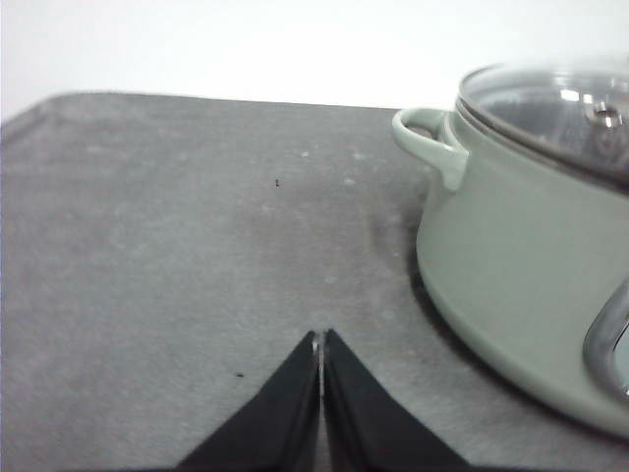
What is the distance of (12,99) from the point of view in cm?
68.5

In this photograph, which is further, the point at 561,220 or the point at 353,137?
the point at 353,137

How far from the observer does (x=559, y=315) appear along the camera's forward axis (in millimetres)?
210

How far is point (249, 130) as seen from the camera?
23.95 inches

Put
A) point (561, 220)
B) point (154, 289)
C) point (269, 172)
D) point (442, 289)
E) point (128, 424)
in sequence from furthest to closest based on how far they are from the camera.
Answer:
point (269, 172) > point (154, 289) > point (442, 289) > point (128, 424) > point (561, 220)

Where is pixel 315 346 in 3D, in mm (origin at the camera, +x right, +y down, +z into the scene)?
(-3, 29, 118)

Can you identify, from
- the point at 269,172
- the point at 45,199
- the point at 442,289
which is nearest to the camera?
the point at 442,289

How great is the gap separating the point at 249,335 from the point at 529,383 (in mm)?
165

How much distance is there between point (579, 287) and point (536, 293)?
0.83 inches

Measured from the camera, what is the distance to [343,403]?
0.09m

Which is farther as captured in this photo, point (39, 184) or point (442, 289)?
point (39, 184)

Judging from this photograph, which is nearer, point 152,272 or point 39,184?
point 152,272

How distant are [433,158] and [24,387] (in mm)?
257

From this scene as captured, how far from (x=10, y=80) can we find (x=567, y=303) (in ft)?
2.60

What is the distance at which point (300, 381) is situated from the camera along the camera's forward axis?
97 mm

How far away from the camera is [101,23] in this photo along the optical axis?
0.64m

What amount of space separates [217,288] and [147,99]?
48.3 centimetres

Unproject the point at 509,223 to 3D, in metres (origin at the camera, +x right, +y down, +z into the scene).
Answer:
(0.090, -0.006, 0.221)

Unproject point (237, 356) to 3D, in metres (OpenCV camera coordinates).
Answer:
(-0.054, 0.074, 0.271)

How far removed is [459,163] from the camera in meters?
0.24

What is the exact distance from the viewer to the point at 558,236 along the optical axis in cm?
20.1

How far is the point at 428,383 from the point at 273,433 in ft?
0.67

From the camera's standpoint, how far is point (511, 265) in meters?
0.22
